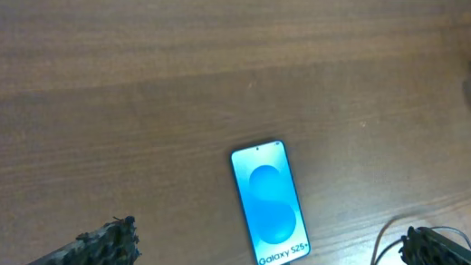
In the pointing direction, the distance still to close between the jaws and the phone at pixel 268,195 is 0.241 metres.
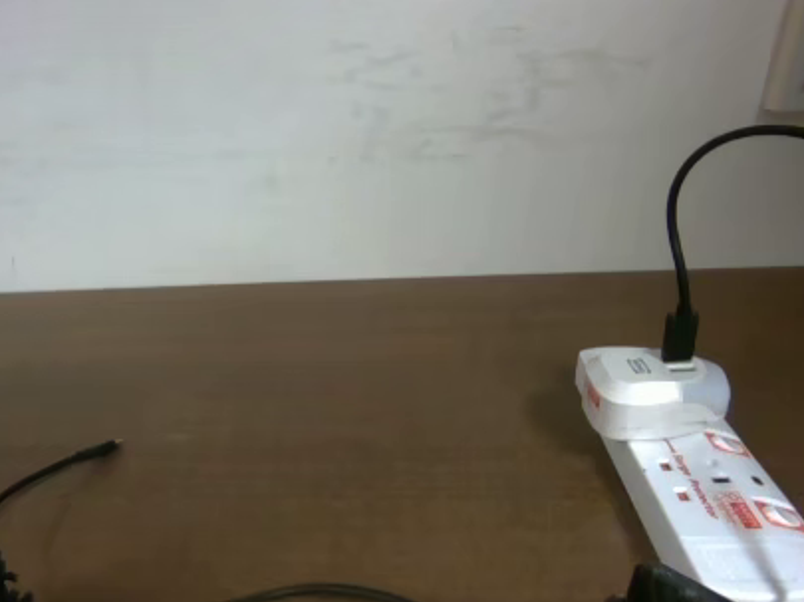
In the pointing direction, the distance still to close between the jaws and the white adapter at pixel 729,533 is 0.157 metres.
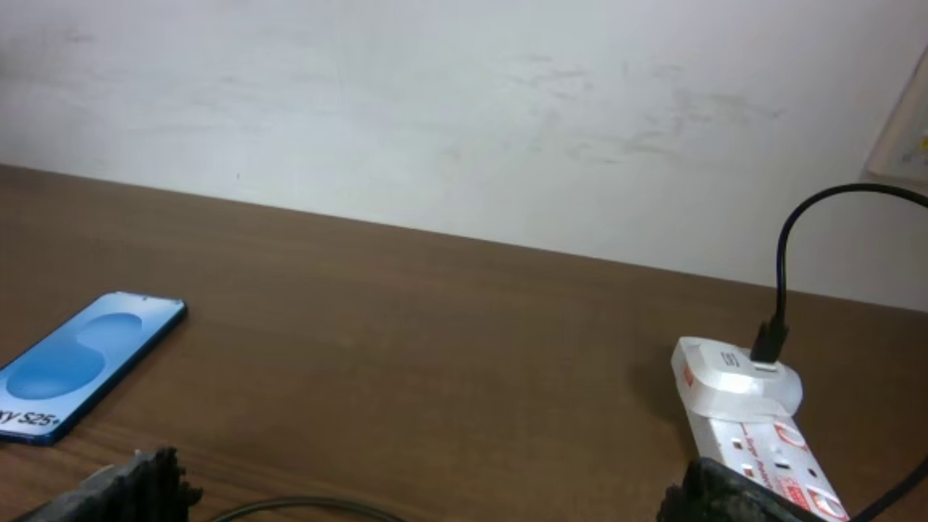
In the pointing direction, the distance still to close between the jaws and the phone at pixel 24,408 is 0.183 metres.
